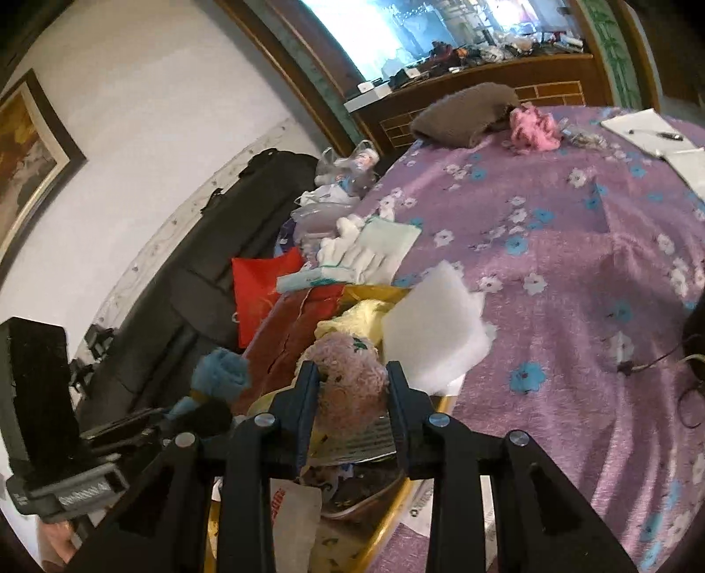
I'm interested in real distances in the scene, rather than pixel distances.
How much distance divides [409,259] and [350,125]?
1.42 m

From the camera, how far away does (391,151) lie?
1.23 metres

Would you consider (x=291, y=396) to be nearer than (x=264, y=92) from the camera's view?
Yes

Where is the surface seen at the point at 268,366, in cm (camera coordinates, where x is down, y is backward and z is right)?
(5.6, -21.1, -6.6)

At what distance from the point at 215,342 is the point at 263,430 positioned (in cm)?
101.7

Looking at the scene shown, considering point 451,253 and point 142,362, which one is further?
point 142,362

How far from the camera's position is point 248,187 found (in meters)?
1.15

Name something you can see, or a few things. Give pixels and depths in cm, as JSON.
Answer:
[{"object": "gold box", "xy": [375, 291], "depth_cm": 22.3}, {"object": "white foam block", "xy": [432, 335], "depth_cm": 14.4}, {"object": "purple flowered cover", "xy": [573, 265], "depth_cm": 17.1}, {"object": "pink fluffy cloth", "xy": [348, 353], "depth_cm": 12.5}, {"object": "yellow cloth", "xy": [353, 318], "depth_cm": 20.4}]

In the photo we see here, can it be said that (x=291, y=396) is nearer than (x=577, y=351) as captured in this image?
Yes

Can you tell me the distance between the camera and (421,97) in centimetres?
89.0

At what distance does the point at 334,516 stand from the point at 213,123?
160.8 centimetres

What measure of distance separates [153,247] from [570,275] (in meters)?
1.38

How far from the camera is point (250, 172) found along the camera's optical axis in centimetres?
120.8

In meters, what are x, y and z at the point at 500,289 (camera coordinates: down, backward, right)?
(-0.007, -0.205, 0.128)

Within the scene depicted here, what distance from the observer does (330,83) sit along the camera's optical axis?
3.453 feet

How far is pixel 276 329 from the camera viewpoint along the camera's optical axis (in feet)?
0.78

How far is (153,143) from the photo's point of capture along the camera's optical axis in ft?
2.97

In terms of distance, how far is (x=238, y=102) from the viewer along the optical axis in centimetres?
115.6
